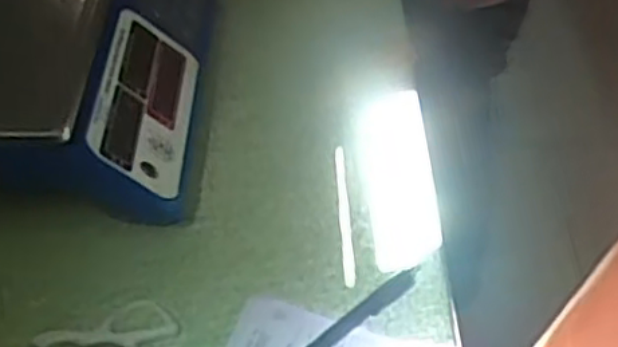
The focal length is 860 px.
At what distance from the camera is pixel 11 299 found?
26.94 inches

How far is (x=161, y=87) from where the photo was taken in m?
0.769

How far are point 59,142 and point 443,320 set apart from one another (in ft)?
1.066

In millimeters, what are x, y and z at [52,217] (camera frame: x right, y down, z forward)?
(-214, 37, 709)

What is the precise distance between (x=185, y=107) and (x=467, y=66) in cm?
51.1

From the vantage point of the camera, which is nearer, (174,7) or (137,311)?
(137,311)

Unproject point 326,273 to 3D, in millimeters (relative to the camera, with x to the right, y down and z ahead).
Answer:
(14, 81, 703)

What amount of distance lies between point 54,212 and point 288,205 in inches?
7.97

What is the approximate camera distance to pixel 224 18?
3.033ft

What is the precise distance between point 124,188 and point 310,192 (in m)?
0.172

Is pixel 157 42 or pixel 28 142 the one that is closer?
pixel 28 142

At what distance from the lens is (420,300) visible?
686 millimetres

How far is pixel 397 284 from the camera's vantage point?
0.694 m

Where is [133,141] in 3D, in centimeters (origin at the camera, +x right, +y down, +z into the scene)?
(-14.7, -2.7, 71.2)

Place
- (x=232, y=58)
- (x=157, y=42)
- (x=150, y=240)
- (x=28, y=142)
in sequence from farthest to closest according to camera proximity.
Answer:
(x=232, y=58) → (x=157, y=42) → (x=150, y=240) → (x=28, y=142)

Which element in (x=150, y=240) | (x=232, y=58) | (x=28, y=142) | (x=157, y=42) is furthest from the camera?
(x=232, y=58)

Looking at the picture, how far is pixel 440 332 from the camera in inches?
26.36

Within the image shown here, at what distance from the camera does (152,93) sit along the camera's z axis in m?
0.752

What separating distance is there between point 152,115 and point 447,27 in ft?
1.608

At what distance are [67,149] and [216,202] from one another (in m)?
0.150

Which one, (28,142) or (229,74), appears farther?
(229,74)

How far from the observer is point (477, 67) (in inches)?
46.52

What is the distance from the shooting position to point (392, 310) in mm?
681
